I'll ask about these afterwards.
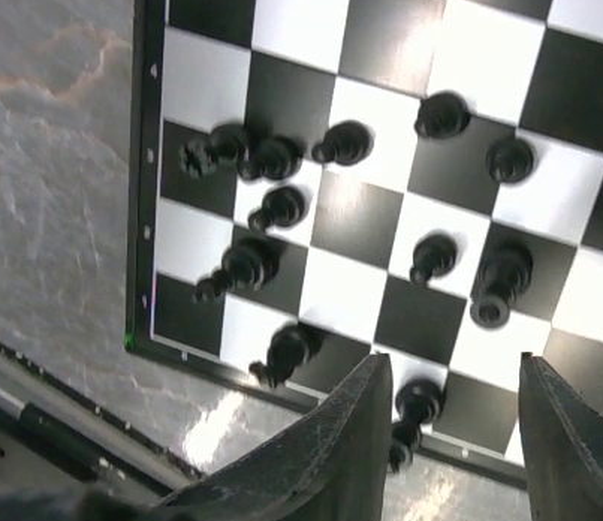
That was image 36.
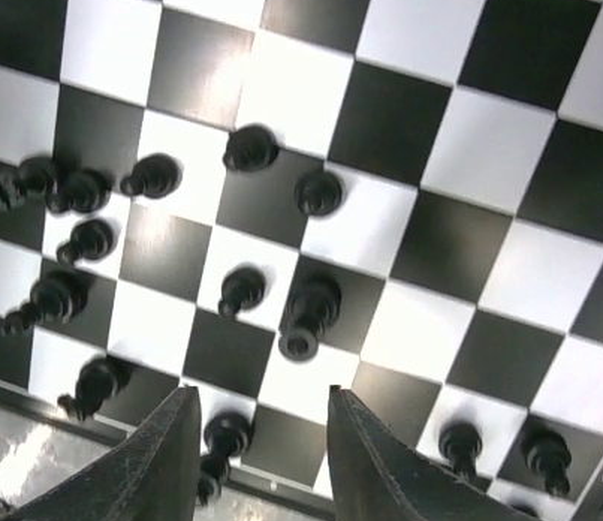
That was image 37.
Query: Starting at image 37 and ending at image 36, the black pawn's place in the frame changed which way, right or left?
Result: right
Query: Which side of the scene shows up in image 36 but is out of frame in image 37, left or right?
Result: left
